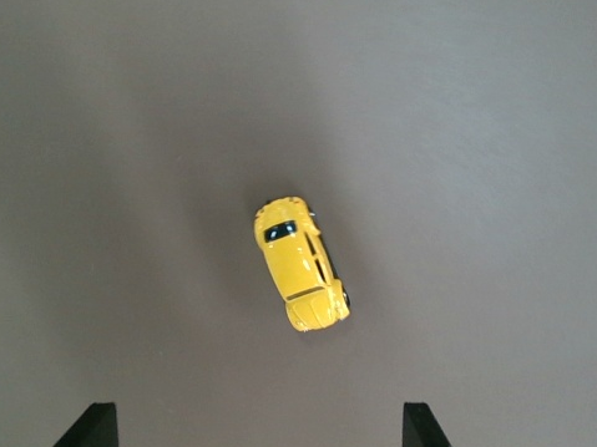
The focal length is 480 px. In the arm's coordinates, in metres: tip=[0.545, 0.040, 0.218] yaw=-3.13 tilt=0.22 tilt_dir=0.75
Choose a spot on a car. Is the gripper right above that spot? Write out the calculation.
Car: at (300, 264)
Where the gripper would land: (321, 250)
Offset right in the image: about -0.014 m
Offset up in the image: about -0.006 m
Image right, in the arm's axes = (cos(yaw), sin(yaw)) = (cos(-3.13), sin(-3.13)) = (-1.000, -0.012)
Image up, in the arm's axes = (-sin(yaw), cos(yaw)) = (0.012, -1.000)
Move = offset right * image right + offset up * image up = -0.014 * (-1.000, -0.012) + (-0.006) * (0.012, -1.000) = (0.014, 0.006) m
Target = tip + move = (0.545, 0.040) + (0.014, 0.006) = (0.559, 0.046) m
Distance to move = sqrt(0.014^2 + 0.006^2) = 0.015 m
Lined up (within 0.02 m)? 0.015 < 0.02, so yes
